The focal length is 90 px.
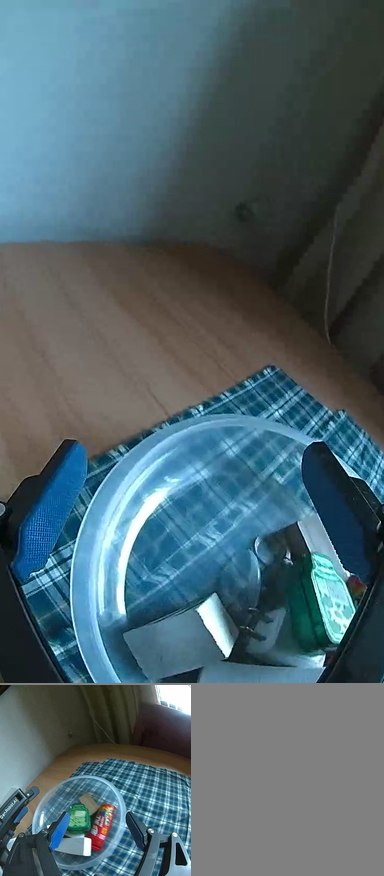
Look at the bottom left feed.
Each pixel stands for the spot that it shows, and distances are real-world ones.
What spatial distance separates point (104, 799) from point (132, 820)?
0.12 meters

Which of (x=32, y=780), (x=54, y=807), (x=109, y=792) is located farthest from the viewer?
(x=32, y=780)

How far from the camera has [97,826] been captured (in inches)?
4.93

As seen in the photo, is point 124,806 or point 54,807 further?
point 54,807

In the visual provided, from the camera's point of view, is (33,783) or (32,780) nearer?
(33,783)

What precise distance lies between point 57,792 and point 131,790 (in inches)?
7.78

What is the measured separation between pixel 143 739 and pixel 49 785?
1.673 feet

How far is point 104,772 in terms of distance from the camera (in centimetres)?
26.7

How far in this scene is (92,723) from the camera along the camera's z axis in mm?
584

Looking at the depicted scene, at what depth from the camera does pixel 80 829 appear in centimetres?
12.6

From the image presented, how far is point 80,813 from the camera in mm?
145

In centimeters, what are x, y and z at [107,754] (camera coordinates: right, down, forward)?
(4.7, -10.3, 34.9)

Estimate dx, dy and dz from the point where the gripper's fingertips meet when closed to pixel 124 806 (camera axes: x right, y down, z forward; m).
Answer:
(0.041, -0.003, 0.007)

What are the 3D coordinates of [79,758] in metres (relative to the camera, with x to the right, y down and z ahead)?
(-0.072, -0.100, 0.385)

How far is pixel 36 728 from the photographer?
1.204 ft

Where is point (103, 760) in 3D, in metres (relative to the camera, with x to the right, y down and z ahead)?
(0.028, -0.070, 0.319)

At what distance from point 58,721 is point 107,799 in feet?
1.84

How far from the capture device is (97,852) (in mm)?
109

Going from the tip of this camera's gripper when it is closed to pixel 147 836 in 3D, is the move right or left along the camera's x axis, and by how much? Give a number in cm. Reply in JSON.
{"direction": "right", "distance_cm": 3.8}

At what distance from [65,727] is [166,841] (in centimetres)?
66.6

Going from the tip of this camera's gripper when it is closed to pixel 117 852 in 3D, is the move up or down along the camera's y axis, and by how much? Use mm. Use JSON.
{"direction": "down", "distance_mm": 69}

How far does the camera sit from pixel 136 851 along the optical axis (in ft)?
0.32

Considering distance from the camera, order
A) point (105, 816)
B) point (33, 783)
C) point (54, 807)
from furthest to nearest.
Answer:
point (33, 783) > point (54, 807) > point (105, 816)

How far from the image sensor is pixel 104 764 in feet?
0.97

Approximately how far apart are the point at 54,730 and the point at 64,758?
0.743 feet

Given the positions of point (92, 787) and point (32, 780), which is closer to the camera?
point (92, 787)

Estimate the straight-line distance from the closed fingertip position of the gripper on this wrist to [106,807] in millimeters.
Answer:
28
